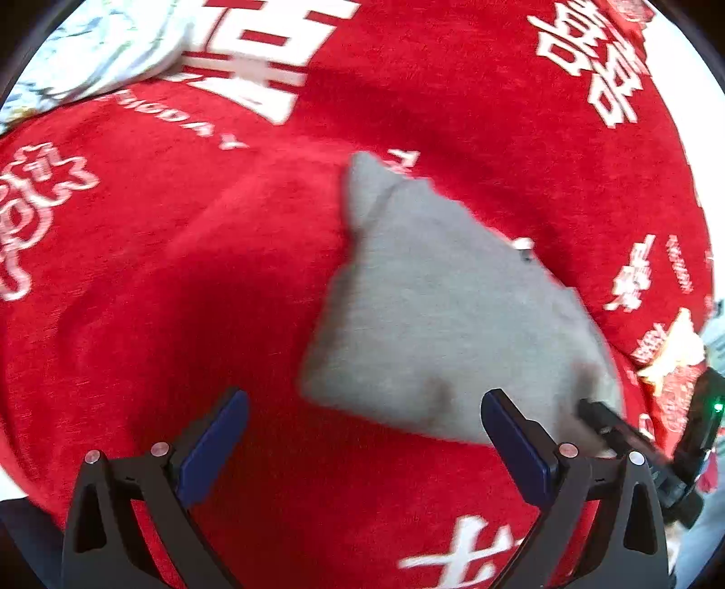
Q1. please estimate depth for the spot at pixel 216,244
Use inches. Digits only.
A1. 6.4

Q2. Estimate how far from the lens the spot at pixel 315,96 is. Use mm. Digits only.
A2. 304

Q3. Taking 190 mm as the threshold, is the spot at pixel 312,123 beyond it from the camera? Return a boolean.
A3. true

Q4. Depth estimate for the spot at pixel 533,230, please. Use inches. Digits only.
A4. 15.4

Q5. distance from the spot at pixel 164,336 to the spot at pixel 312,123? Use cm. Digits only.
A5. 36.0

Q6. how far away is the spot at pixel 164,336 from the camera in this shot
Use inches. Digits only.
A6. 4.6

